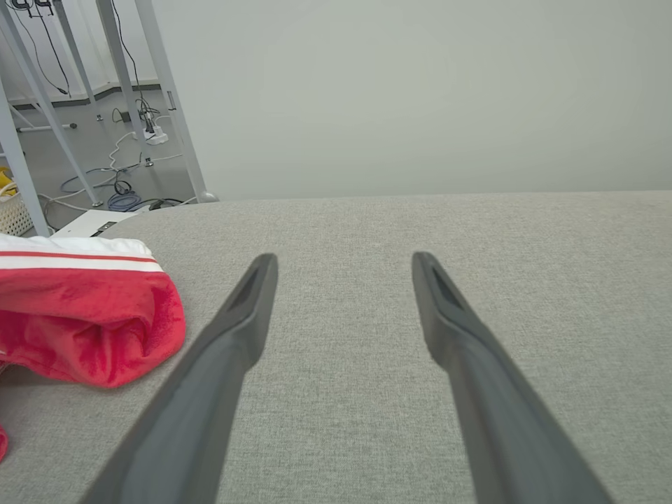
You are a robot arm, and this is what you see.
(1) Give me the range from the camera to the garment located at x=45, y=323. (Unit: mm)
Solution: approx. 224 millimeters
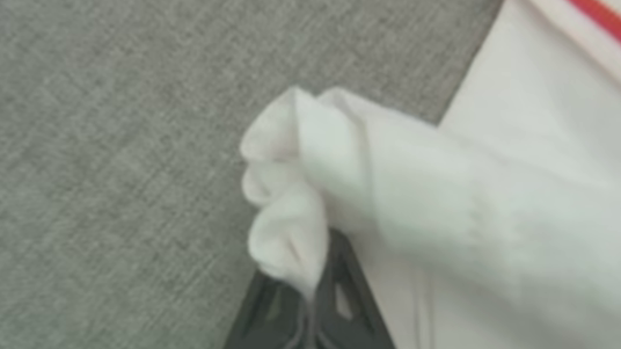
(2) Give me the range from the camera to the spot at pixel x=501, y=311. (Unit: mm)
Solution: approx. 87 millimeters
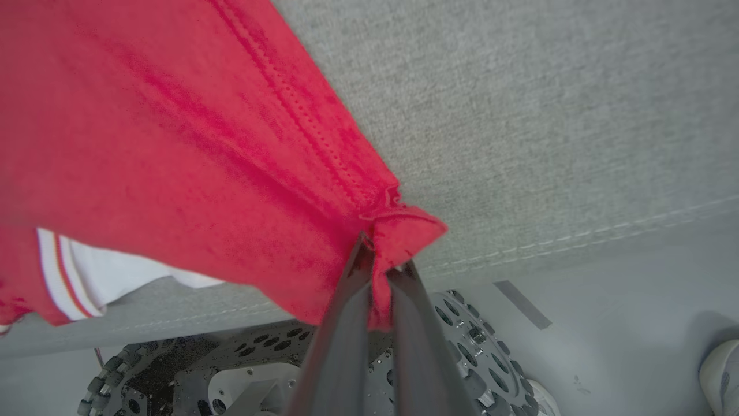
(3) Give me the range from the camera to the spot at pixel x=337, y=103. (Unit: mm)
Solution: approx. 96 millimeters
